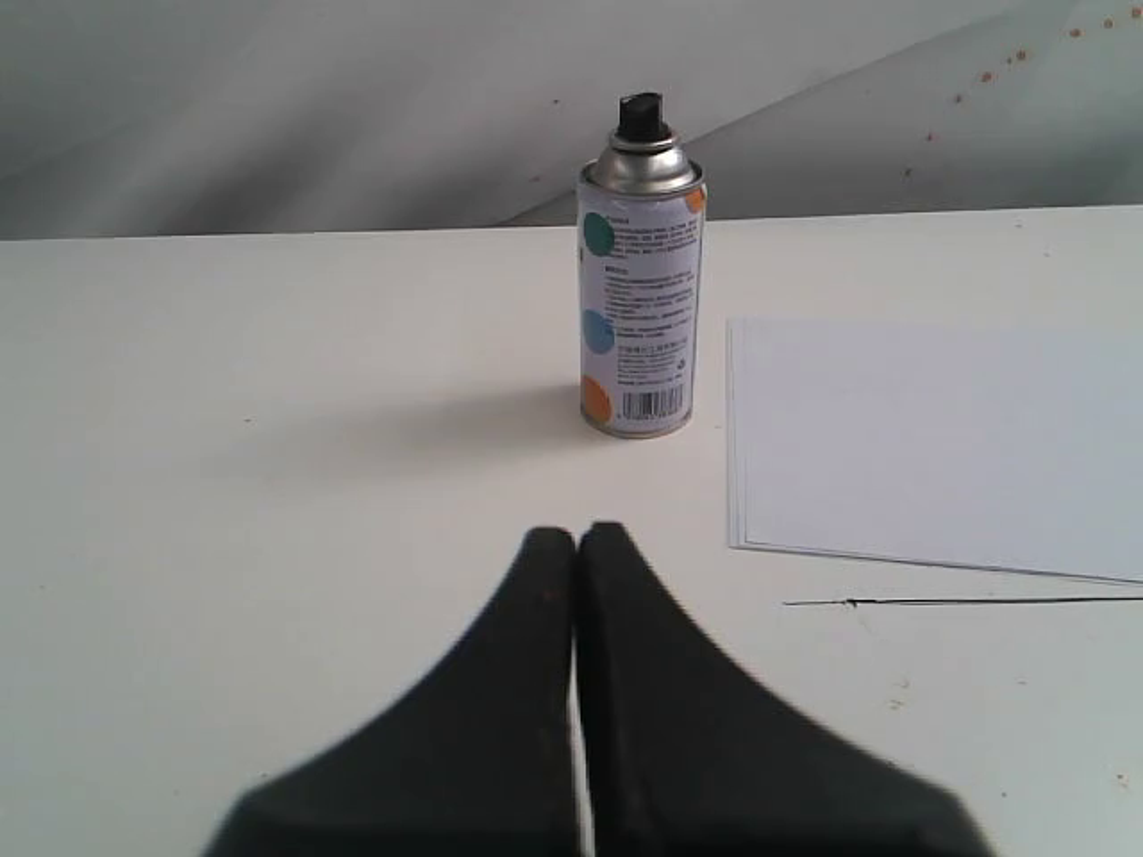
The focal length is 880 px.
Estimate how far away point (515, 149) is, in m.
0.762
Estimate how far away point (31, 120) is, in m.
0.743
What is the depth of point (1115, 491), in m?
0.410
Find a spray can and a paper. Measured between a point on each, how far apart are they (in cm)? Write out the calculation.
Spray can: at (640, 300), depth ≈ 41.0 cm
Paper: at (938, 445), depth ≈ 44.4 cm
Difference in the image plane ≈ 16.7 cm
Depth difference = 44.4 - 41.0 = 3.4 cm
Distance = sqrt(difference in the image plane^2 + depth difference^2) = sqrt(16.7^2 + 3.4^2) = 17.0 cm
